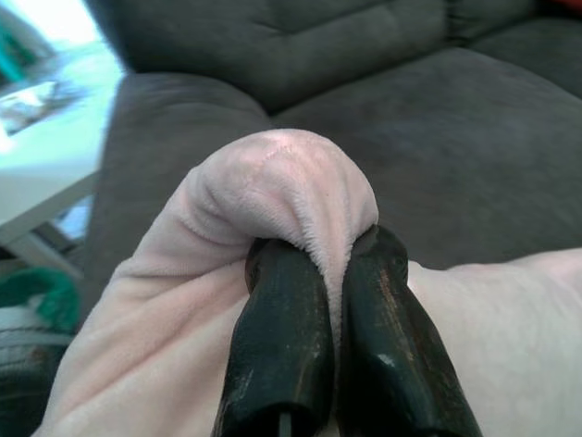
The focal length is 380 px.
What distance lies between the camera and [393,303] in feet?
0.20

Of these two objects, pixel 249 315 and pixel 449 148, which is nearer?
pixel 249 315

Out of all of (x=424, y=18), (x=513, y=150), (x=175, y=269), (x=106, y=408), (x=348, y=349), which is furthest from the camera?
(x=424, y=18)

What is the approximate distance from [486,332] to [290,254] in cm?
9.4

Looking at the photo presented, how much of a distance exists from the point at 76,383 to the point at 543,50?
94.7cm

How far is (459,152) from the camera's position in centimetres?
52.8

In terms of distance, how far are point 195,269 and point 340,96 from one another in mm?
721

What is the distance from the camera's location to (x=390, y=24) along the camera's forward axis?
782 mm

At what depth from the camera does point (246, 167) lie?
8.2 cm

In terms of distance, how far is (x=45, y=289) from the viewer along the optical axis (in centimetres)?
86.1

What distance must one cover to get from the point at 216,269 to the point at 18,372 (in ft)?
1.65

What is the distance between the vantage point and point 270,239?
80mm

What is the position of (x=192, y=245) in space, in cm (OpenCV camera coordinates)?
(-3.0, 0.8, 11.3)

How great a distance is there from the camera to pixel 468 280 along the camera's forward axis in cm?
14.1

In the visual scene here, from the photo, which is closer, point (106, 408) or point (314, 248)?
point (314, 248)

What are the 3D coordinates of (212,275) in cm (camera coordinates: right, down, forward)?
(-2.4, 1.8, 11.6)

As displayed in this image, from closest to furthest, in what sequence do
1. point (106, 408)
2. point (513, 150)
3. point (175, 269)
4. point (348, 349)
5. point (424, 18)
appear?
point (348, 349), point (106, 408), point (175, 269), point (513, 150), point (424, 18)

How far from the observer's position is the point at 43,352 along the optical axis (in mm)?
497

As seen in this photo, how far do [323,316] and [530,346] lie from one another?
0.382 feet

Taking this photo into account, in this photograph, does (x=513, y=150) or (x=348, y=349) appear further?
(x=513, y=150)

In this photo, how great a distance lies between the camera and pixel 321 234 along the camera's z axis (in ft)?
0.23

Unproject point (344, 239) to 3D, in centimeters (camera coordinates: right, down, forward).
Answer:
(1.1, 0.4, 7.3)

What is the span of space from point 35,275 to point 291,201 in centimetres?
98.5
